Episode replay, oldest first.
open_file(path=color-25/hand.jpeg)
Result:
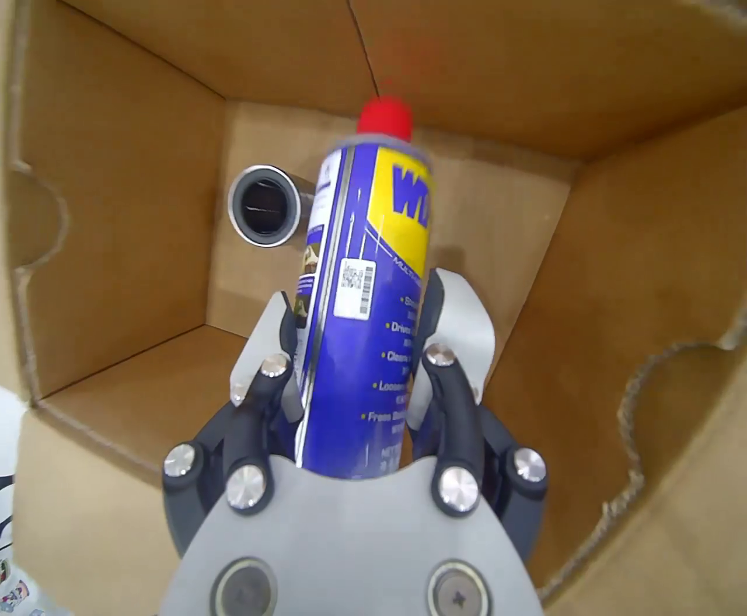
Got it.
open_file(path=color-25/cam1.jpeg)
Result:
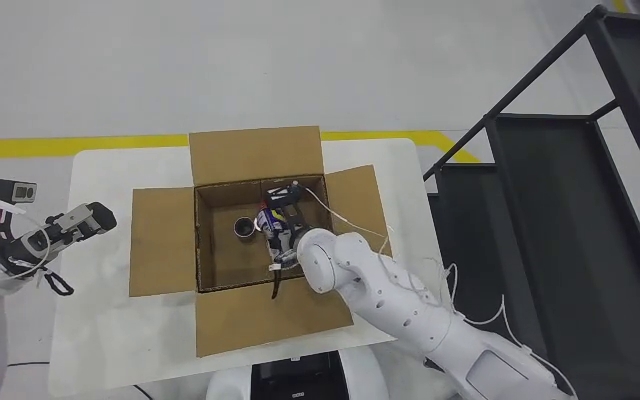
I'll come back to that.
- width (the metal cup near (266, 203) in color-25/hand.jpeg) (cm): 5
